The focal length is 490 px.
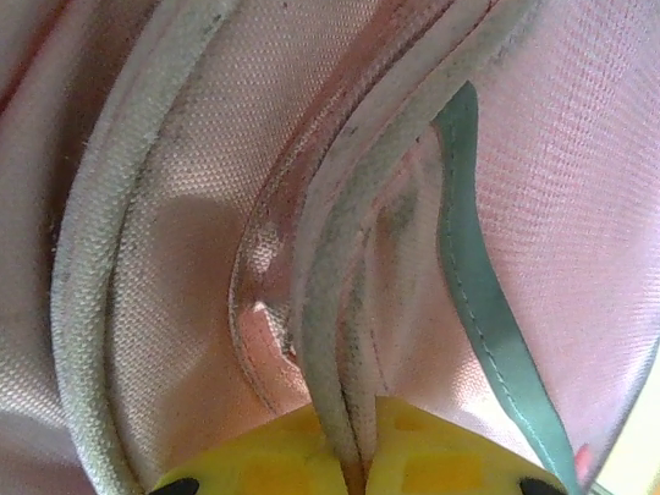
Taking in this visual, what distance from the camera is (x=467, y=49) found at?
0.346ft

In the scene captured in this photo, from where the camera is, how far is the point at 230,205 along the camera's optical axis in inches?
3.90

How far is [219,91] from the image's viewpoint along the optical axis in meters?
0.09

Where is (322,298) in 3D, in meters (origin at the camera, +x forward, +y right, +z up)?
(0.085, -0.001, -0.009)

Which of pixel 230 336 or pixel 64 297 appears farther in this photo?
pixel 230 336

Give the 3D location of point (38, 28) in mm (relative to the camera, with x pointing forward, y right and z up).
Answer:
(79, -48, 36)

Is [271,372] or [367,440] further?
[271,372]

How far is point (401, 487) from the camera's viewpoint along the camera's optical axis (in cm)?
6.3

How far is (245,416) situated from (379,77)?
82 millimetres

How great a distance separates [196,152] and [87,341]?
0.04 metres

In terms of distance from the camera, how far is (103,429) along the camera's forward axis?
0.306 feet

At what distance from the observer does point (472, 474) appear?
0.07m

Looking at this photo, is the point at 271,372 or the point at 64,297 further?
the point at 271,372

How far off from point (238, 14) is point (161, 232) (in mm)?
42

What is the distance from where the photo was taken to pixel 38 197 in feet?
0.27

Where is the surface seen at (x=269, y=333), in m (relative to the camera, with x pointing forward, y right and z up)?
(0.107, -0.013, -0.019)

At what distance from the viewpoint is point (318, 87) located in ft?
0.33

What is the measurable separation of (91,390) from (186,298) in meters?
0.02

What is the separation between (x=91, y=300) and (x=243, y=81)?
0.161ft

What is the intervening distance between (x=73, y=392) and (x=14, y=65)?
5.7 centimetres

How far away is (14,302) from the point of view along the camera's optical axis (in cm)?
8.3
